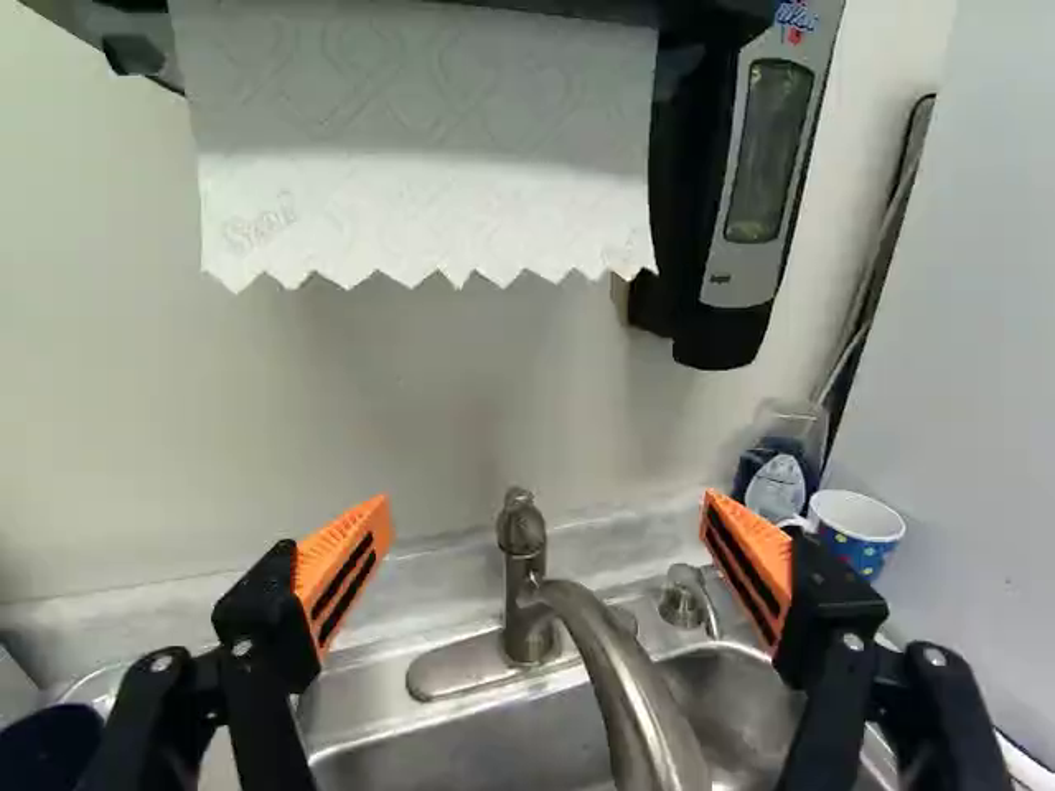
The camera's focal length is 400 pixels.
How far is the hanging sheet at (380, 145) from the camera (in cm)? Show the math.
Physical span ≈ 19.8 cm
Opposite edges: (198, 145), (647, 145)
Span in pixels = 647 - 198 = 449 px
Distance from the camera = focal length × physical span / span in pixels = 400 × 19.8 / 449 = 17.6 cm
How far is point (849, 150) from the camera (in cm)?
43.4
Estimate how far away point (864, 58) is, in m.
0.40
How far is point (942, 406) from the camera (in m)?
0.39
